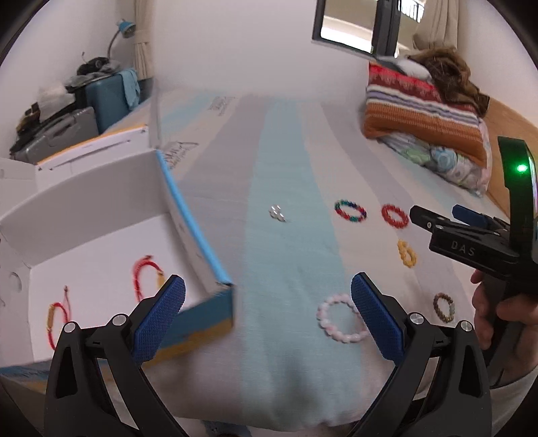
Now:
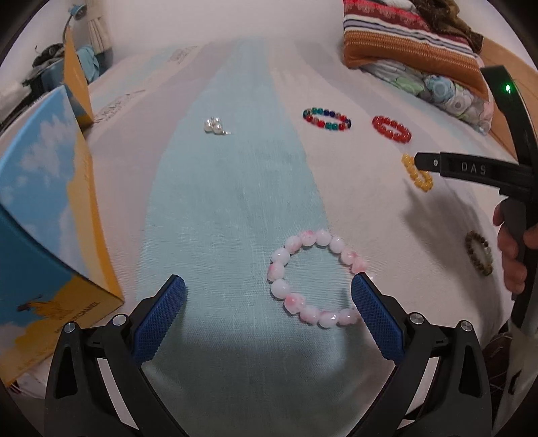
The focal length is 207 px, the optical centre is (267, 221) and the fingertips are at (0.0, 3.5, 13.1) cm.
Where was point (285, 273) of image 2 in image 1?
[326, 315]
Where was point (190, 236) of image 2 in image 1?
[275, 294]
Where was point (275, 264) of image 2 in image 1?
[321, 310]
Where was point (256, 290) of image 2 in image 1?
[312, 323]
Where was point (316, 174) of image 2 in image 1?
[343, 258]
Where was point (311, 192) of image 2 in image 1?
[340, 270]
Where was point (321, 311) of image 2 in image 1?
[344, 333]
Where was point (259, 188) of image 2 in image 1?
[311, 266]
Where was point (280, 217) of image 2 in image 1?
[323, 285]
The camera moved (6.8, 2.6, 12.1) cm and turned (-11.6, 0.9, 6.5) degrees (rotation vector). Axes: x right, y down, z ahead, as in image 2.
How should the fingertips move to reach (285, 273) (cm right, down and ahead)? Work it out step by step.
Match in image 1: (326, 315)
Lens distortion: too large to triangulate
Depth by eye ≈ 13.0 cm
Right of the camera ≈ 1.2 cm
Down from the camera ≈ 3.4 cm
From the fingertips = (right, down, depth) − fingertips = (1.2, 3.4, 13.0) − (0.0, 3.5, 13.1) = (1.2, -0.1, -0.1) cm
Between the fingers? yes
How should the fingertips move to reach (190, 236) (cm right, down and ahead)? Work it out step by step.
Match in image 1: (275, 294)
Lens distortion: small
Corrected for the turn = (275, 294) rotated by (11.6, -0.9, -6.5) degrees = (277, 248)
Disparity in x = 277 − 190 = 87 px
Pixels from centre = 277 − 267 = 10 px
Depth = (focal length × move right − pixels from centre × move ahead) / disparity = (207 × 6.8 − 10 × 12.1) / 87 = (1407.6 − 121) / 87 = 1286.6 / 87 = 14.8 cm
Right of the camera ≈ -5.8 cm
Down from the camera ≈ 1.2 cm
From the fingertips = (right, down, depth) − fingertips = (-5.8, 1.2, 14.8) − (0.0, 3.5, 13.1) = (-5.8, -2.3, 1.7) cm
Between the fingers? no
